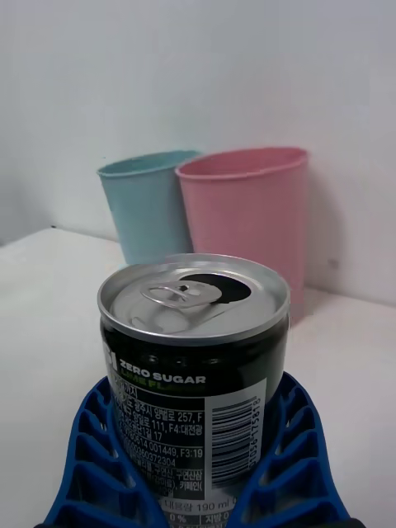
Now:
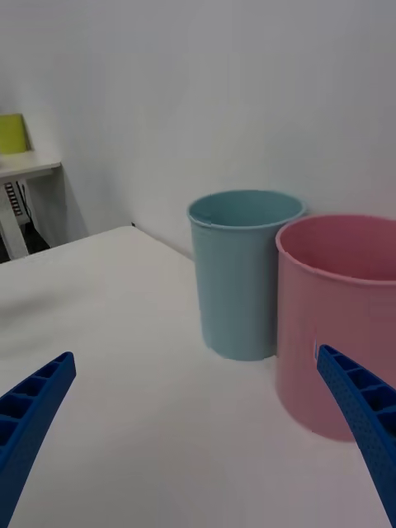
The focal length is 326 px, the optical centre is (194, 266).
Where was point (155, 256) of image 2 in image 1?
[81, 247]
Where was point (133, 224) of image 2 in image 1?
[53, 227]
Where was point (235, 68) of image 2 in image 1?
[121, 48]
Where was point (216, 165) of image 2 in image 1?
[122, 142]
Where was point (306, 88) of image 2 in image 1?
[182, 53]
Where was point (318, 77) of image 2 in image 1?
[189, 41]
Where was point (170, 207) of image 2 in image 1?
[87, 197]
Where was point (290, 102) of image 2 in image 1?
[172, 68]
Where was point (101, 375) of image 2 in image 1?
[40, 346]
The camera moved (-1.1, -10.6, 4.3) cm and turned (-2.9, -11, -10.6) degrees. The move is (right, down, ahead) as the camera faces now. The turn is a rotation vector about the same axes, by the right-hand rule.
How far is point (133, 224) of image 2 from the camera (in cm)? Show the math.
Same point in image 1: (53, 227)
Lens distortion: small
With the camera's turn undone = (53, 227) rotated by (2.9, 11, 10.6) degrees = (132, 194)
Parallax in y = 194 - 224 = -30 px
Pixels from centre = 194 - 266 = -72 px
Depth = (focal length · move down - pixels from centre · move ahead) / parallax = (326 · (-10.6) - (-72) · 4.3) / (-30) = (-3455.6 - (-309.6)) / (-30) = -3146 / (-30) = 104.9 cm
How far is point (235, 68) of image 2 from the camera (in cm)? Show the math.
Same point in image 1: (121, 48)
Lens distortion: too large to triangulate
Depth ≈ 49.8 cm
